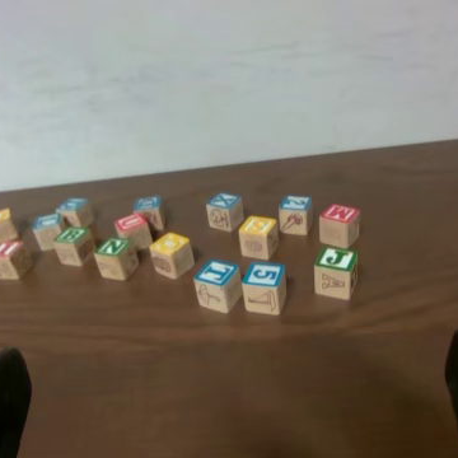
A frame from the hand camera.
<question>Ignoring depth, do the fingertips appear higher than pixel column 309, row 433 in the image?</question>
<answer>yes</answer>
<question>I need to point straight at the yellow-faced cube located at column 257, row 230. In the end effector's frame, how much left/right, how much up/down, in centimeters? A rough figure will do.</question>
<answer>right 3 cm, down 10 cm</answer>
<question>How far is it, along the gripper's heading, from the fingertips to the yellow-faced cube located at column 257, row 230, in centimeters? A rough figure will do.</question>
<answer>roughly 29 cm</answer>
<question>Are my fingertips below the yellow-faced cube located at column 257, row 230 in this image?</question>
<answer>yes</answer>
